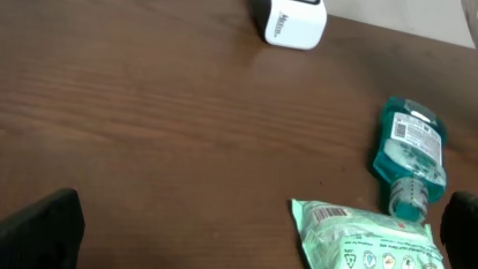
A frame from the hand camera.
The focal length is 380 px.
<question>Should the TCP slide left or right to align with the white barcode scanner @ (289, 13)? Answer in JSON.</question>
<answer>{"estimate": "right"}</answer>
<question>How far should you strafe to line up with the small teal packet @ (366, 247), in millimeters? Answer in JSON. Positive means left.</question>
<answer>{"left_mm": -75}</answer>
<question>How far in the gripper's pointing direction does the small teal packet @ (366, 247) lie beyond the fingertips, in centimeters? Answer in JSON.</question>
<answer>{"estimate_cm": 11}</answer>
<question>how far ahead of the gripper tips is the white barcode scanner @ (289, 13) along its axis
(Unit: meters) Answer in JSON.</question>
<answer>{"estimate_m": 0.41}</answer>
